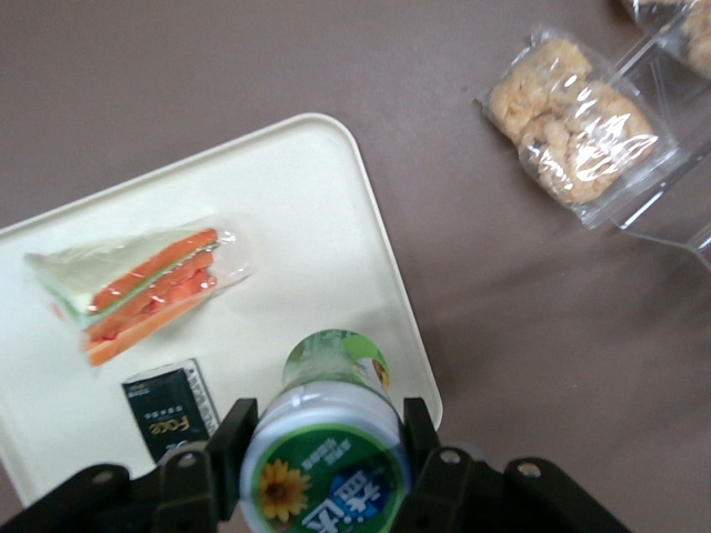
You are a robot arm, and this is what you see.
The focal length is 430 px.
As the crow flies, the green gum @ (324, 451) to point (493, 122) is 24 cm.
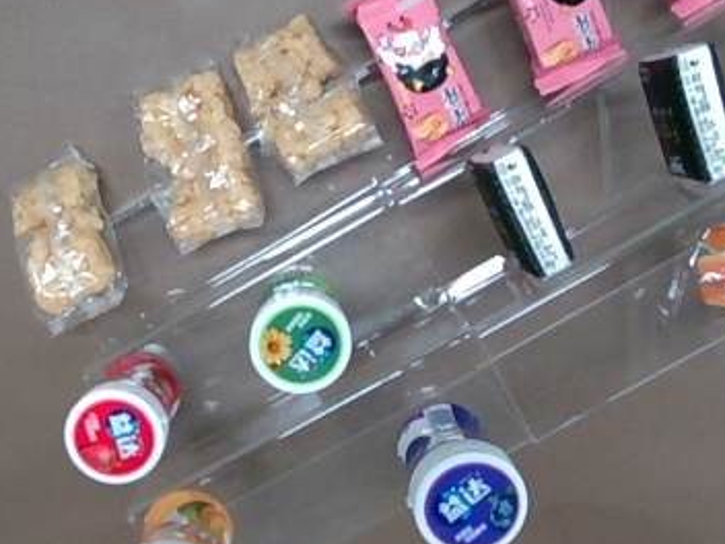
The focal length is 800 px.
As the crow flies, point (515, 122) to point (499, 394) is 20 cm.
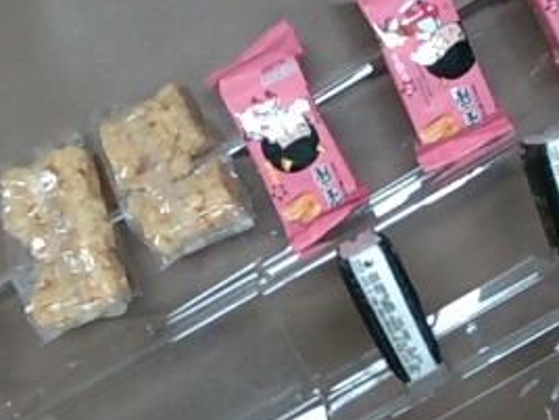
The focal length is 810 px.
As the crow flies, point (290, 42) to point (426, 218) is 15 cm.
